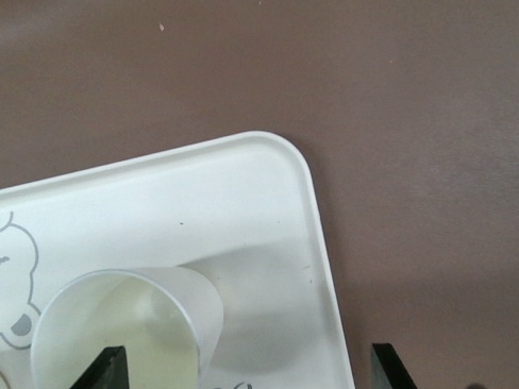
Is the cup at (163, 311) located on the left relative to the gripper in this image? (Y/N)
Y
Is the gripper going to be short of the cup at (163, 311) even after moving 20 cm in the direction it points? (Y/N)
N
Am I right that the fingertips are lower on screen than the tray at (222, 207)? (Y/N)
Y
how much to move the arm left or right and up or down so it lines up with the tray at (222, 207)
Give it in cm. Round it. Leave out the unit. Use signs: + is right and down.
(-2, -5)
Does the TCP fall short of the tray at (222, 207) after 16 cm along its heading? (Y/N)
N
